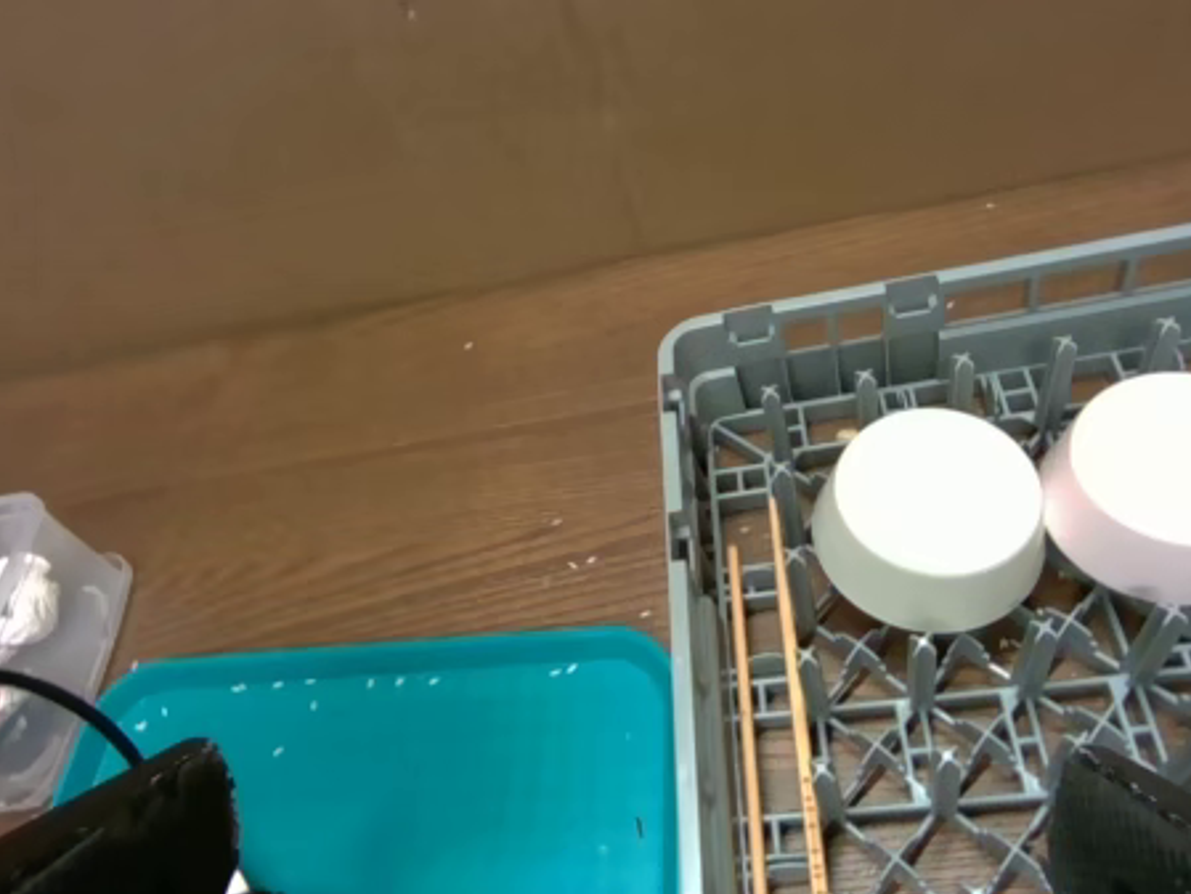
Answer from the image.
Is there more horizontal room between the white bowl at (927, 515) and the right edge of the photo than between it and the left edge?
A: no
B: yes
A
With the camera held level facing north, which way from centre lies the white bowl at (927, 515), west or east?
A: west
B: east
B
